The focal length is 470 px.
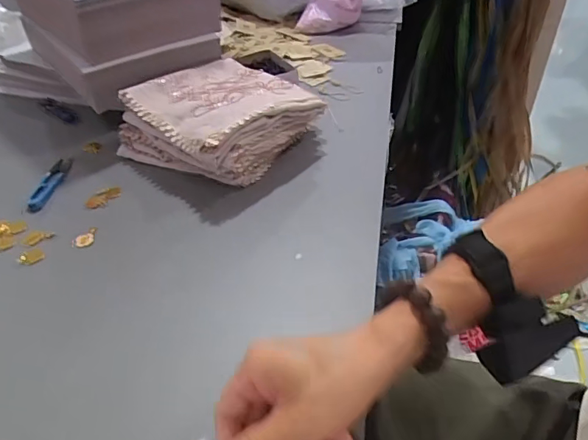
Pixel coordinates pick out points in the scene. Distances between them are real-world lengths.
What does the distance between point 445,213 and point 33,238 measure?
905 millimetres

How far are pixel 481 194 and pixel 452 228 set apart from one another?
0.959 ft

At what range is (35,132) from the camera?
2.183ft

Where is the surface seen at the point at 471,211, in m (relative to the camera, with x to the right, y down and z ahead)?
(0.506, -0.023, 1.348)

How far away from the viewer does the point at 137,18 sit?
59.7cm

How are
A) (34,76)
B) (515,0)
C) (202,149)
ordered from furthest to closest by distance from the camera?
(515,0)
(34,76)
(202,149)

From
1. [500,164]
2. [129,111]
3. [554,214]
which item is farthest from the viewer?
[500,164]

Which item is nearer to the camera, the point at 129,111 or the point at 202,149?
the point at 202,149

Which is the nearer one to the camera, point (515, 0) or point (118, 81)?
point (118, 81)

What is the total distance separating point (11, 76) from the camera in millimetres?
756

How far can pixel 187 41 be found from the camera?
644 mm

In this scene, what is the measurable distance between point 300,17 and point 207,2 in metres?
0.338

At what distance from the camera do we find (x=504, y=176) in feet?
4.340

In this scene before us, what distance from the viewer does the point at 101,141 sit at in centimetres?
63.4

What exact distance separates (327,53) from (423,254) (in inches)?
19.16

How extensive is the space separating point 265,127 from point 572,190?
12.35 inches

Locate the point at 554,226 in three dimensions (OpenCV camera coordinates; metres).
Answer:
(0.188, 0.005, 0.341)

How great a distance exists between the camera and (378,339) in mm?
302

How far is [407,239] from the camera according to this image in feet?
3.479

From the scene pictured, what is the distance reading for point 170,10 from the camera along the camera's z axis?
618 millimetres

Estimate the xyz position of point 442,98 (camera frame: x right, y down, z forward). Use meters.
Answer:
(0.368, -0.303, 1.175)

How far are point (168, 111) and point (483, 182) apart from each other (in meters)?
1.007

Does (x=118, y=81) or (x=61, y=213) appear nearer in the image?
(x=61, y=213)
